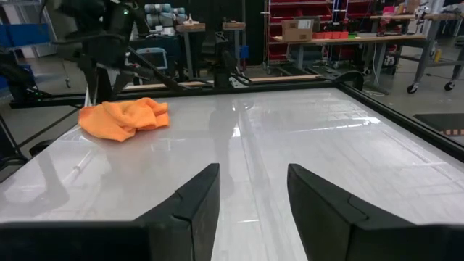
Measure longest side of the towel. Measure in metres. Just the number.
0.18

How distant is the towel @ (112, 120) from the white label @ (303, 22) (metres)? Just the number.
3.01

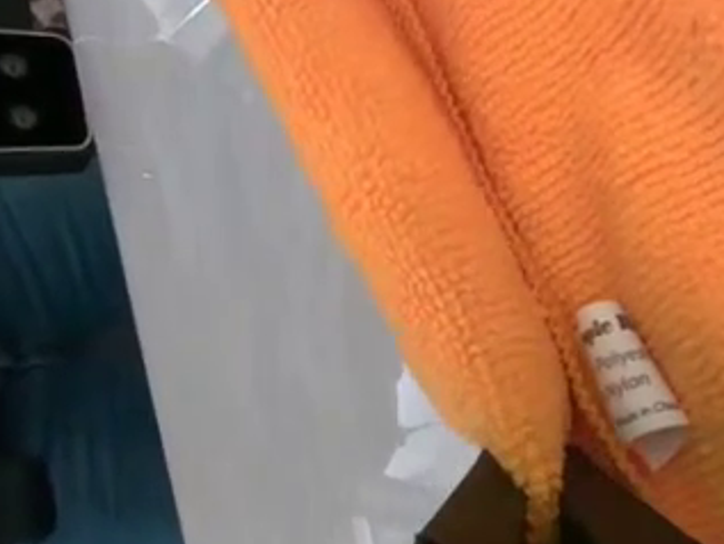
How distant is the white label @ (647, 417) from the cloth @ (119, 524) (metres)? Just the number.
0.86

